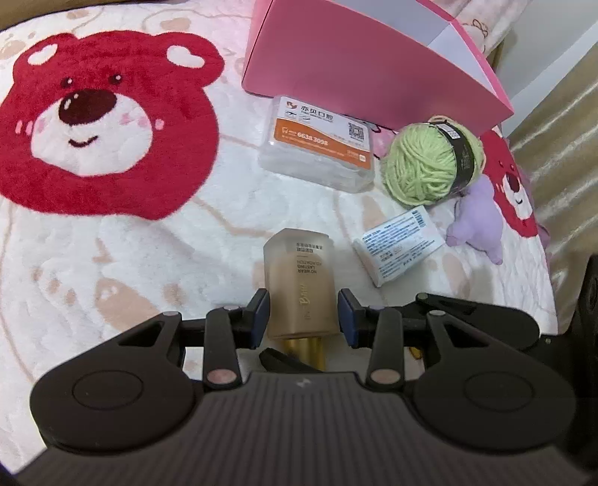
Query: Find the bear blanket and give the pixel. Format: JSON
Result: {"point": [112, 239]}
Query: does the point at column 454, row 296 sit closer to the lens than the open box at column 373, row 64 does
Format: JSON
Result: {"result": false}
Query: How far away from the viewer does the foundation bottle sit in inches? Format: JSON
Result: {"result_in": 5.7}
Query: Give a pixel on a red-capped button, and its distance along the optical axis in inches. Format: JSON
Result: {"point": null, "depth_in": null}
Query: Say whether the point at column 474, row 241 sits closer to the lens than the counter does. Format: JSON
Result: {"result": null}
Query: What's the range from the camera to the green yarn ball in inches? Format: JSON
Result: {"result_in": 7.7}
